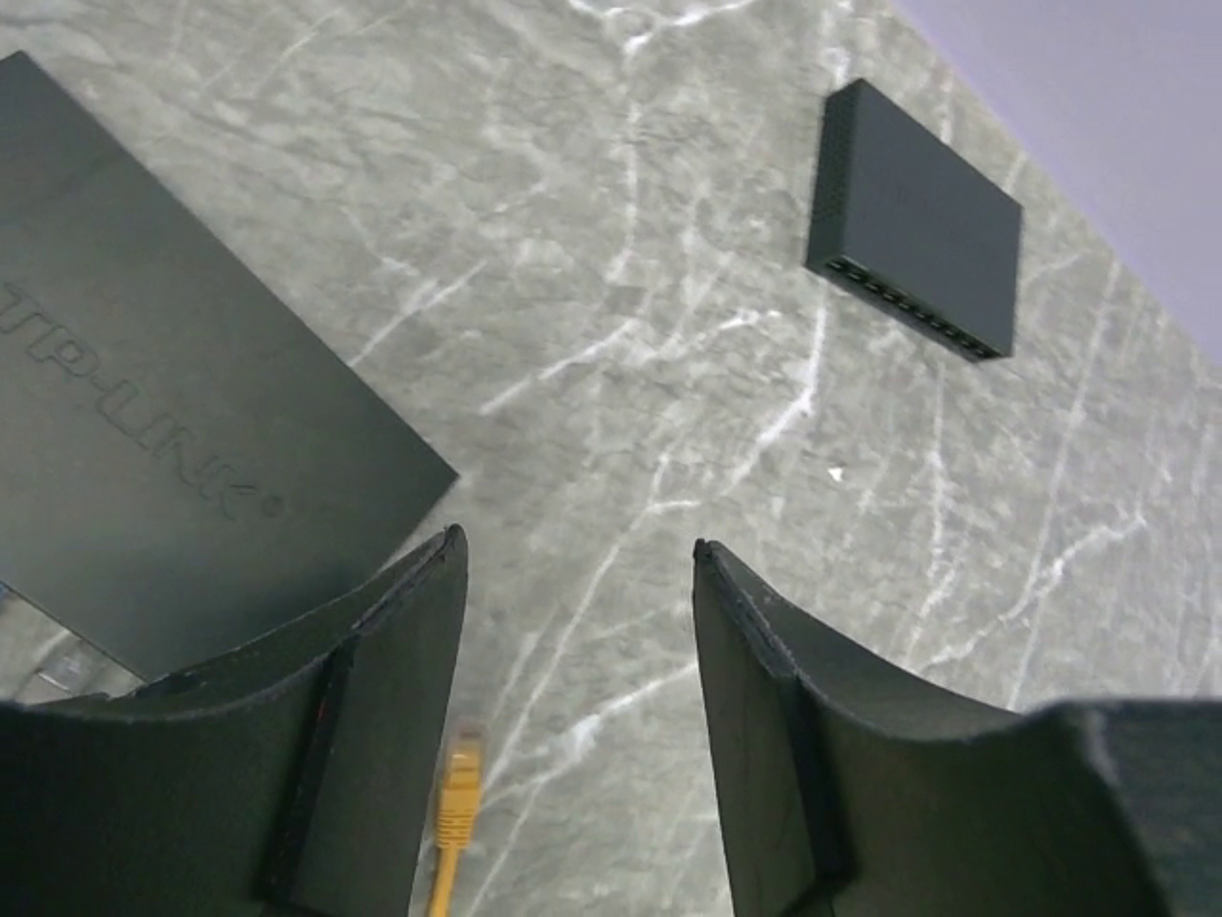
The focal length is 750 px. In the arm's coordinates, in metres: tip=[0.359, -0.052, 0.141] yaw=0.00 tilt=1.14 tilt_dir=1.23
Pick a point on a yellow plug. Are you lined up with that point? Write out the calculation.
Yellow plug: at (461, 784)
Where the gripper would land if it went straight down: (375, 560)
Error right in the picture: about 0.030 m
Error up in the picture: about -0.074 m
Picture right, in the arm's axes = (cos(yaw), sin(yaw)) = (cos(0.00), sin(0.00)) = (1.000, 0.000)
Picture up, in the arm's axes = (-sin(yaw), cos(yaw)) = (0.000, 1.000)
Move = error right * picture right + error up * picture up = 0.030 * (1.000, 0.000) + (-0.074) * (0.000, 1.000) = (0.030, -0.074) m
New position = tip + move = (0.359, -0.052) + (0.030, -0.074) = (0.389, -0.126) m
Length of the move = sqrt(0.030^2 + (-0.074)^2) = 0.080 m
Lined up (within 0.02 m)? 0.080 >= 0.02, so no
